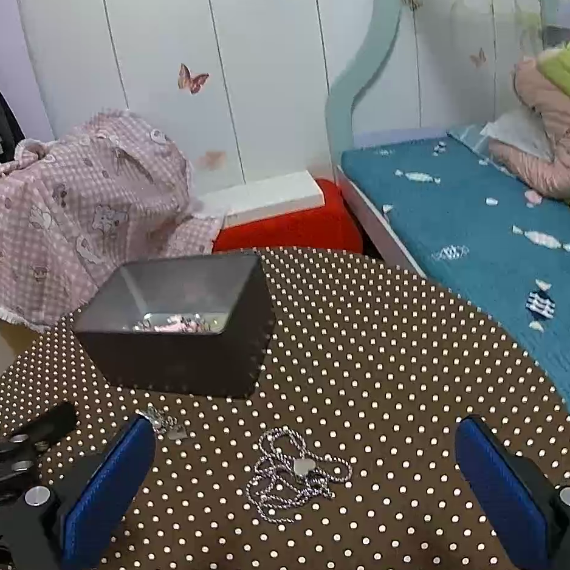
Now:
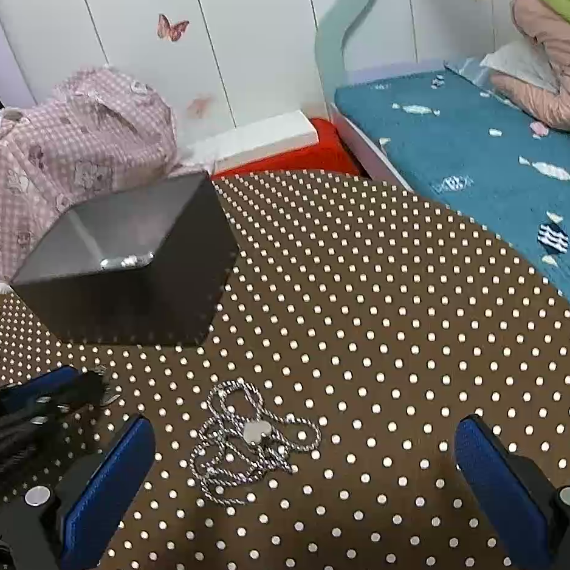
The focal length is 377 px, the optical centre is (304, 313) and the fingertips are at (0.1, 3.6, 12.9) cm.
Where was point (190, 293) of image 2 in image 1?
[240, 355]
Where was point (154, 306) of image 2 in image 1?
[209, 364]
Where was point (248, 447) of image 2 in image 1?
[297, 479]
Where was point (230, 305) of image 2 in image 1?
[272, 367]
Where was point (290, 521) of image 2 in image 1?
[330, 534]
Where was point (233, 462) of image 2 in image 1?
[282, 491]
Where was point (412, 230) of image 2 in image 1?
[420, 310]
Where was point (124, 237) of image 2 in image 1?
[169, 295]
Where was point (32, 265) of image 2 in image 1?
[92, 315]
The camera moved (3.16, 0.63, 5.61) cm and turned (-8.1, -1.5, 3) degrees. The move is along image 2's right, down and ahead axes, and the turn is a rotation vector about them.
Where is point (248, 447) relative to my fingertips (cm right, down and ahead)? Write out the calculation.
In image 1: (297, 479)
Lens distortion: significant, but it mostly cancels in the depth
With the camera's turn undone = (297, 479) rotated by (8.1, 1.5, -3) degrees = (314, 419)
Parallax in x = 314 - 248 = 66 px
Pixels from centre = 314 - 304 = 10 px
Depth = (focal length * move right - pixels from centre * move ahead) / parallax = (377 * 3.16 - 10 * 5.61) / 66 = (1191.32 - 56.1) / 66 = 1135.22 / 66 = 17.2 cm
Right of the camera ~ -2.7 cm
Down from the camera ~ 6.5 cm
From the fingertips = (right, down, depth) - fingertips = (-2.7, 6.5, 17.2) - (0.1, 3.6, 12.9) = (-2.8, 2.9, 4.3) cm
Is that point where the fingertips would close? no
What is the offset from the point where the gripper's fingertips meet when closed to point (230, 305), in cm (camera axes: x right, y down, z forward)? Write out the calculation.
In image 1: (272, 367)
Lens distortion: small
With the camera's turn undone = (272, 367) rotated by (8.1, 1.5, -3) degrees = (284, 315)
Parallax in x = 284 - 230 = 54 px
Pixels from centre = 284 - 304 = -20 px
Depth = (focal length * move right - pixels from centre * move ahead) / parallax = (377 * 3.16 - (-20) * 5.61) / 54 = (1191.32 - (-112.2)) / 54 = 1303.52 / 54 = 24.1 cm
Right of the camera = (x - centre x) * depth / focal length = (230 - 304) * 24.1 / 377 = -4.7 cm
Down from the camera = (y - centre y) * depth / focal length = (305 - 313) * 24.1 / 377 = -0.5 cm
From the fingertips = (right, down, depth) - fingertips = (-4.7, -0.5, 24.1) - (0.1, 3.6, 12.9) = (-4.8, -4.1, 11.2) cm
Is that point where the fingertips would close? no
